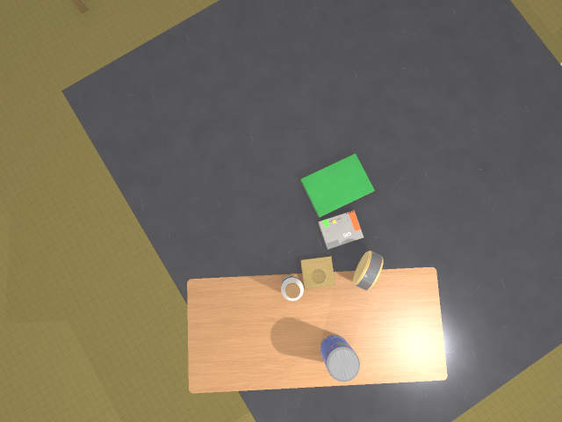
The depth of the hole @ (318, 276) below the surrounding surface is 0.009 meters.
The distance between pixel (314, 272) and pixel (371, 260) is 0.139 meters.
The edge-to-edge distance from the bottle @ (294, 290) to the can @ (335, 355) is 0.116 meters.
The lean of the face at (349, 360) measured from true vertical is 90 degrees.
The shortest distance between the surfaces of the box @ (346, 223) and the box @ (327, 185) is 0.009 meters.
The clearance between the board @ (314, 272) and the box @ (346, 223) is 0.017 meters.
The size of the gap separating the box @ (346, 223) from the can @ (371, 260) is 0.036 meters.
